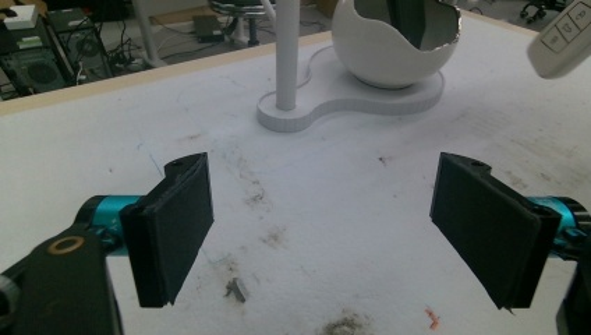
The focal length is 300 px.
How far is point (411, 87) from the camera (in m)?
0.347
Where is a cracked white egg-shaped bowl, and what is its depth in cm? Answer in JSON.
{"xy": [395, 38], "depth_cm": 27.5}
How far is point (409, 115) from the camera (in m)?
0.329
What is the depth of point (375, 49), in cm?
28.9
